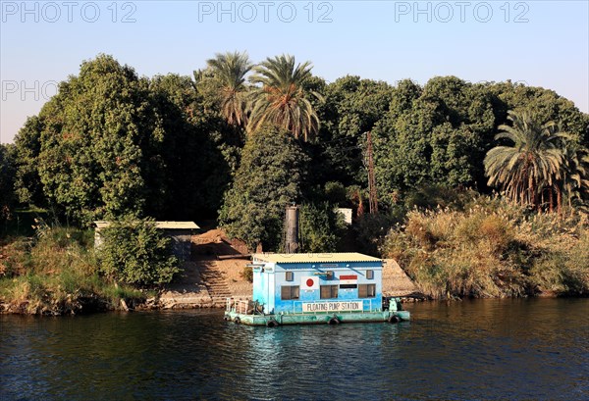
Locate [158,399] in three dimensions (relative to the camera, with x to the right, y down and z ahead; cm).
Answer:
(-584, 856, 3141)

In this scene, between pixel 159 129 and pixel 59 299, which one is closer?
pixel 59 299

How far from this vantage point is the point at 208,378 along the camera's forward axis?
114 feet

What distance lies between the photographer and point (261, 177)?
66.9 meters

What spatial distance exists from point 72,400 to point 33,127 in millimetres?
42415

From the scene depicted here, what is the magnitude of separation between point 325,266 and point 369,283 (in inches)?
137

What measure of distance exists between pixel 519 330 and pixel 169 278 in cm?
2515

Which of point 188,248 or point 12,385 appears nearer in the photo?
point 12,385

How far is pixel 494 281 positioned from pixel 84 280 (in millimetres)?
34466

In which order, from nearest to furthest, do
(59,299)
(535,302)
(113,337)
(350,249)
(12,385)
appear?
(12,385) < (113,337) < (59,299) < (535,302) < (350,249)

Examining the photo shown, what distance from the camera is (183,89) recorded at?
7719 cm

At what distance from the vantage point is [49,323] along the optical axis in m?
47.2

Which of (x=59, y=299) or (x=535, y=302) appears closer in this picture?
(x=59, y=299)

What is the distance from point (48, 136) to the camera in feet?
219

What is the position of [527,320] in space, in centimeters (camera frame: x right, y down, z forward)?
(1615, 830, 5062)

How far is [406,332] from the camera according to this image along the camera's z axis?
45.6 meters

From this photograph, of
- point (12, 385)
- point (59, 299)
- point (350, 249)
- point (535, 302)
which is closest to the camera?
point (12, 385)

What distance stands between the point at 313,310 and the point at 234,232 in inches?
755

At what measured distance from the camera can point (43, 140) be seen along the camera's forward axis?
219 feet

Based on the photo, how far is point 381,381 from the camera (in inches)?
1355

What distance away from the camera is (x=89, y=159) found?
6412 centimetres

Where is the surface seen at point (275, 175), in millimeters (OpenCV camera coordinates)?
(-1750, -2333, 66812)

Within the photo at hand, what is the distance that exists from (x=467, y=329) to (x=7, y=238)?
1434 inches
